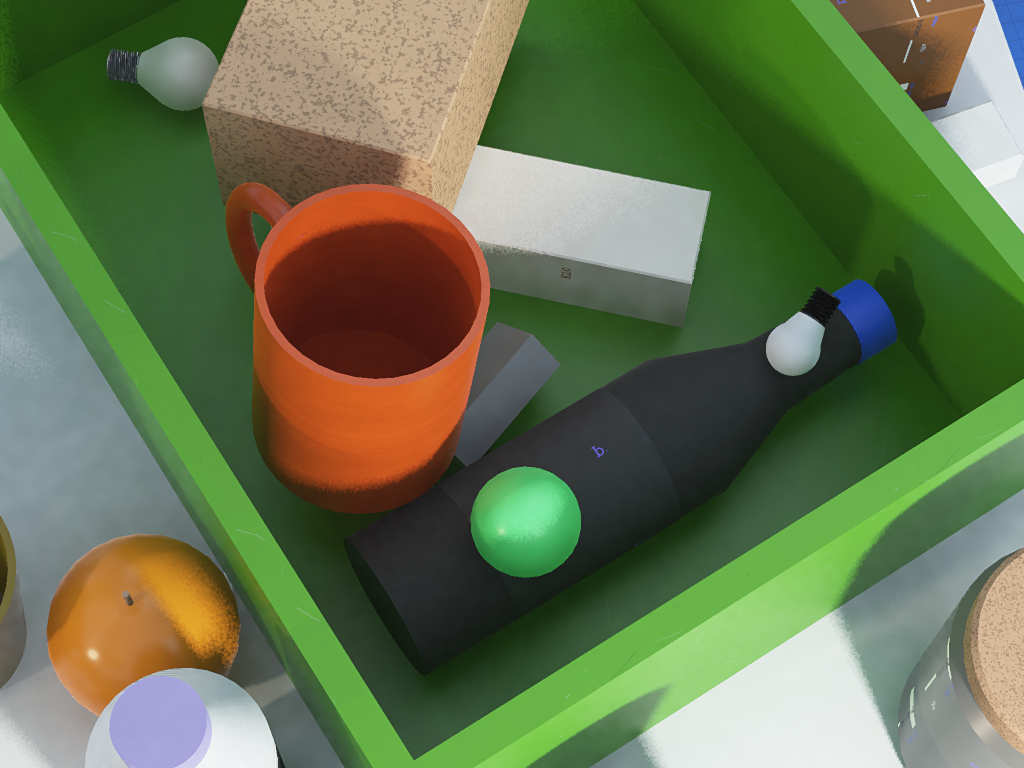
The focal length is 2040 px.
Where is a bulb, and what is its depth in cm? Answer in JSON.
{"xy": [168, 71], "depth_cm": 86.8}
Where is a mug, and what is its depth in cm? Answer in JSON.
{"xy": [360, 318], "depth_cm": 79.4}
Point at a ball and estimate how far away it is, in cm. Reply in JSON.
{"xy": [525, 522], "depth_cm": 71.7}
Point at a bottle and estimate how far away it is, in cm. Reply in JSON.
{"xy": [613, 474], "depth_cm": 76.5}
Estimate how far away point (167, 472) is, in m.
0.805
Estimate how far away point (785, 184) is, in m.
0.875
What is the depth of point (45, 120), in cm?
89.1
